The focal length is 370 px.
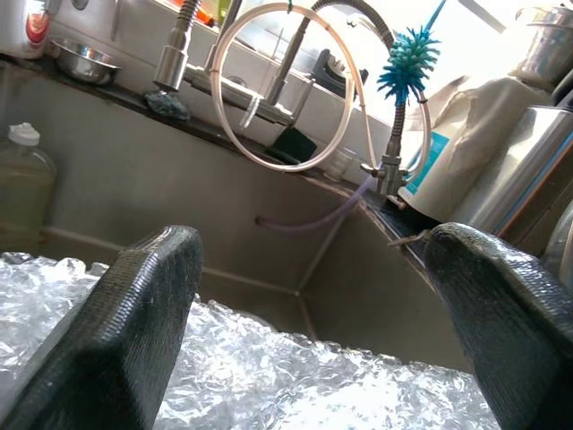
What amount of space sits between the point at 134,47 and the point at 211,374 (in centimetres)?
52.1

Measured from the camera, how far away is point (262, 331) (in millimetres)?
155

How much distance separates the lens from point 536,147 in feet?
1.44

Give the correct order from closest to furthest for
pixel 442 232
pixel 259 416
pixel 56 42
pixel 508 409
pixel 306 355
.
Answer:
pixel 508 409
pixel 442 232
pixel 259 416
pixel 306 355
pixel 56 42

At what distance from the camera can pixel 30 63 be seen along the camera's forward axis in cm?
44.4

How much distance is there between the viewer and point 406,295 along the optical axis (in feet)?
1.53

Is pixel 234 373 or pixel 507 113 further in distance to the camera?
pixel 507 113

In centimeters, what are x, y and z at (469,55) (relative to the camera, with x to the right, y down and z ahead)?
(31.6, -28.2, 63.1)

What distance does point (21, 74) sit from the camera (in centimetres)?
44.1

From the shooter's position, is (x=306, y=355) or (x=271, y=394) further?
(x=306, y=355)

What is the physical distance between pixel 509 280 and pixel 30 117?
57.0 cm

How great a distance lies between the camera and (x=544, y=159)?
1.431 feet

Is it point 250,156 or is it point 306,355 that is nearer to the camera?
point 306,355

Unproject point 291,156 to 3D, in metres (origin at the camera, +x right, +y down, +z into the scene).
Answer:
(0.002, -0.097, 0.602)

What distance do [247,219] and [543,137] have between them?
432 millimetres

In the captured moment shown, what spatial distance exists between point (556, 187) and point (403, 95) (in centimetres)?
21.9

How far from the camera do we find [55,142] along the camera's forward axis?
0.49m

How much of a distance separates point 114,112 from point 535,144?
54.7 centimetres

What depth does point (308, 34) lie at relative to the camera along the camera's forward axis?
0.55m

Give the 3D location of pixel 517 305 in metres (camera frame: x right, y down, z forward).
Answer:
(0.041, 0.016, 0.065)

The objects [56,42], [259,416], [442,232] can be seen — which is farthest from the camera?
[56,42]

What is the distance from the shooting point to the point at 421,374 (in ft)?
0.60

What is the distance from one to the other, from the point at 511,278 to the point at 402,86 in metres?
0.41
